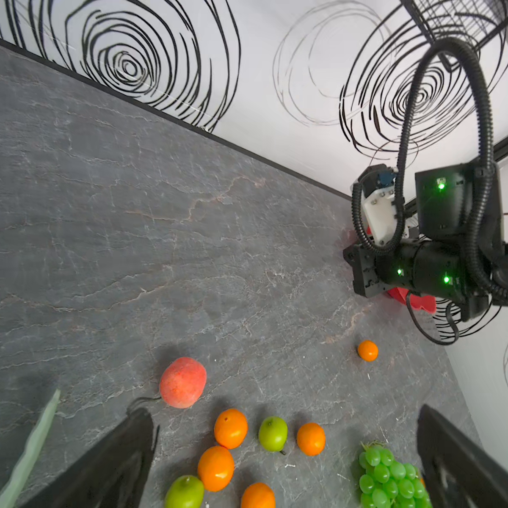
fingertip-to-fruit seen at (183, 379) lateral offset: left 9.1 centimetres
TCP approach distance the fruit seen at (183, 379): 12.3 centimetres
